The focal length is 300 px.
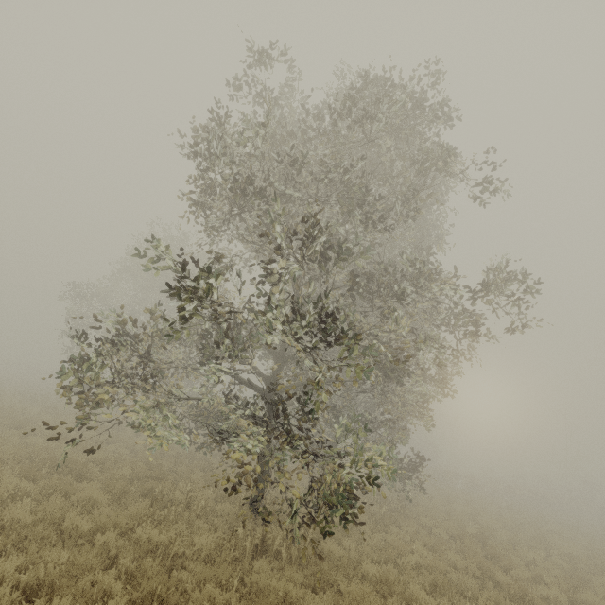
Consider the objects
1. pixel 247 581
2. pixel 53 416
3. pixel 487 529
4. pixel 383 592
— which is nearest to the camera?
pixel 247 581

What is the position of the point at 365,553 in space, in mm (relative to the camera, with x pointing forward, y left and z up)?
(8062, -1675, -6689)

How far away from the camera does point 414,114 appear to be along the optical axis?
941 centimetres

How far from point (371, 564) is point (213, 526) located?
4162mm

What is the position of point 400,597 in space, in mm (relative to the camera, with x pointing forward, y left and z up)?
(6422, -2077, -6271)

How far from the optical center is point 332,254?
12.8 m

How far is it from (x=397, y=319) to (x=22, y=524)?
8.55 metres

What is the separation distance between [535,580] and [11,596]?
13.7 meters

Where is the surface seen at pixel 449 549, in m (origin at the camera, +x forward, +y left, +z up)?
(10.86, -5.28, -8.87)

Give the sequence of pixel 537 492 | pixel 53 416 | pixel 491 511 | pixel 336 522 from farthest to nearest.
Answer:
pixel 537 492
pixel 491 511
pixel 53 416
pixel 336 522

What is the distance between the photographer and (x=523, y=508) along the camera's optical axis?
27031 millimetres

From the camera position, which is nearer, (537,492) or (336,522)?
(336,522)

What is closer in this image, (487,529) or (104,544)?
(104,544)

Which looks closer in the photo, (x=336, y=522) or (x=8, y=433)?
(x=336, y=522)

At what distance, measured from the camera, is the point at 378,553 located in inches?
329

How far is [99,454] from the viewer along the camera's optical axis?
1077 centimetres

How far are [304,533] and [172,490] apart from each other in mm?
4040

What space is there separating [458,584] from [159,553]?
747cm

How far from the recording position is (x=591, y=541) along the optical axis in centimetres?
1772

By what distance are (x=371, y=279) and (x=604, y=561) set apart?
15723mm

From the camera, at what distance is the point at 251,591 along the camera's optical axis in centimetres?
560

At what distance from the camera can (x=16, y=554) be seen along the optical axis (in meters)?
4.77

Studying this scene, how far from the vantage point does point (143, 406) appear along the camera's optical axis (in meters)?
7.30
